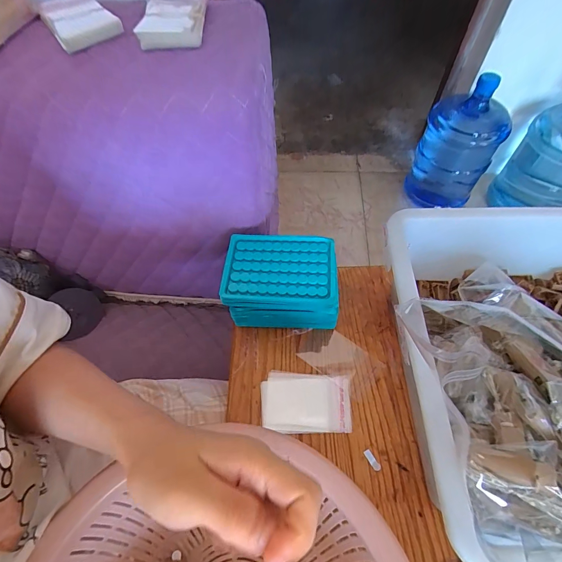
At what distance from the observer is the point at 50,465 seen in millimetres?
275

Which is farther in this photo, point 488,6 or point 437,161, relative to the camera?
point 437,161

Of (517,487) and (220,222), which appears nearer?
(517,487)

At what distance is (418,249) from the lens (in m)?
0.396

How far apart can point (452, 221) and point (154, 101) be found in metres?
0.346

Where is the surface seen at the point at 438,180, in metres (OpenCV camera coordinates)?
(0.526, -0.335, 1.082)

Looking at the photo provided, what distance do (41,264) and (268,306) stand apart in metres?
0.381

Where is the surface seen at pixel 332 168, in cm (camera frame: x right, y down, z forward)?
(20.9, -45.8, 132.3)

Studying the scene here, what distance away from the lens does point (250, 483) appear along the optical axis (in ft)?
0.518

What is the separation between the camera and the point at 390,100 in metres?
1.495

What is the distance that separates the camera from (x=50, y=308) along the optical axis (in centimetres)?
30.1

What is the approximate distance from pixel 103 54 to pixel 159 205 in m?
0.164

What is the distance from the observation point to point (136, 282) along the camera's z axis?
1.778 feet

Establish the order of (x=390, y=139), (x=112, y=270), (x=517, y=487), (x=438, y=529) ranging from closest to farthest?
(x=517, y=487)
(x=438, y=529)
(x=112, y=270)
(x=390, y=139)

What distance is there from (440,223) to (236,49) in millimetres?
280

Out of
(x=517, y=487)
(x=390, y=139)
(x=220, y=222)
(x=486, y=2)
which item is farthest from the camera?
(x=390, y=139)

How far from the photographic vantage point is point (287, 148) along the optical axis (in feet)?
4.574

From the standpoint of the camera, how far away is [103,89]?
334 mm

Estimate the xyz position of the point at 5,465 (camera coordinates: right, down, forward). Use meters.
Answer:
(-0.177, 0.119, 0.209)

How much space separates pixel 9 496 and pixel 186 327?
1.123 ft

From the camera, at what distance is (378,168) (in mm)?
1319

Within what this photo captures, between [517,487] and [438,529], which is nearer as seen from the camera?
[517,487]

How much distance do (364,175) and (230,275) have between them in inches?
42.46
